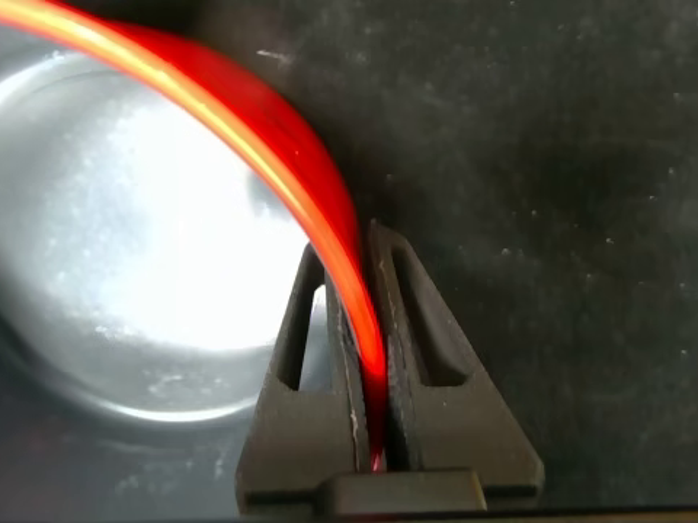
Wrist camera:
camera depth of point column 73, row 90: 11.5 centimeters
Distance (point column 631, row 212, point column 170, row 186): 12.8 centimeters
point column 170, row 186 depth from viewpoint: 12.5 centimeters
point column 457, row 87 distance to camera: 12.3 centimeters
